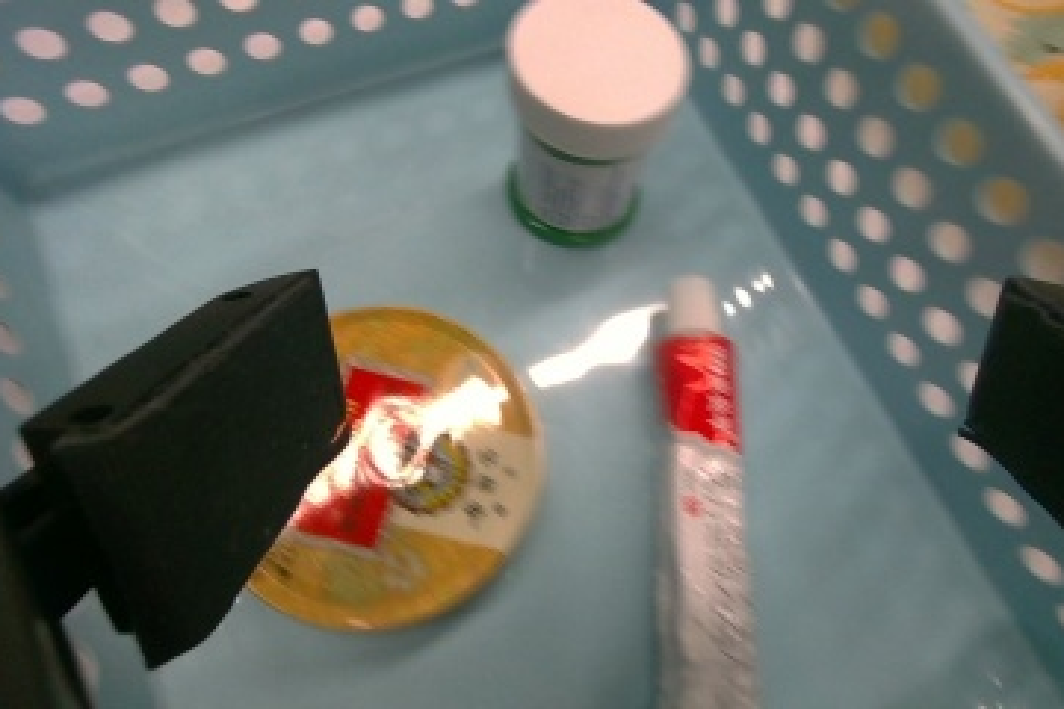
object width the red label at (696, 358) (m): 0.017
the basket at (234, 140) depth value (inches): 7.4
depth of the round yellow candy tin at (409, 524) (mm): 136
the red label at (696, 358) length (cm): 2.4
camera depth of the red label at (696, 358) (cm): 15.9
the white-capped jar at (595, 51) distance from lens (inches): 5.7
